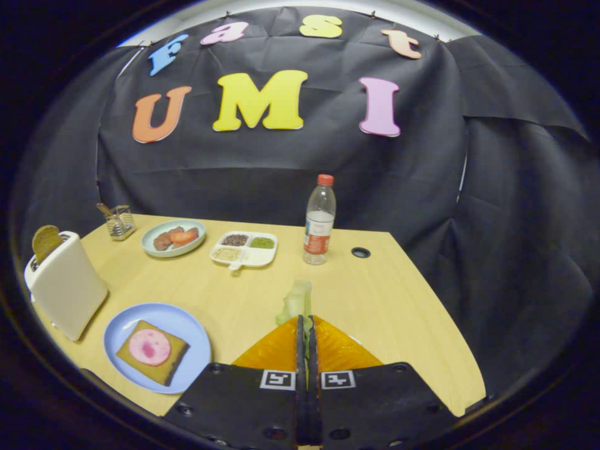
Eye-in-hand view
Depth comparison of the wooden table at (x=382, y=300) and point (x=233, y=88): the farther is point (x=233, y=88).
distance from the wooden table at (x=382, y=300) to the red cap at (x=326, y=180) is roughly 31 centimetres
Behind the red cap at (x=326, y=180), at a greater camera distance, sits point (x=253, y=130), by 27 centimetres.
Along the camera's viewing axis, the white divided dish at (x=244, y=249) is 50 centimetres out.
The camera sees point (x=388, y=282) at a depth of 42 centimetres.
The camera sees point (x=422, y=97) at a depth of 56 centimetres.
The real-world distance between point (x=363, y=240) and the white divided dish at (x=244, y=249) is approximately 36 centimetres.
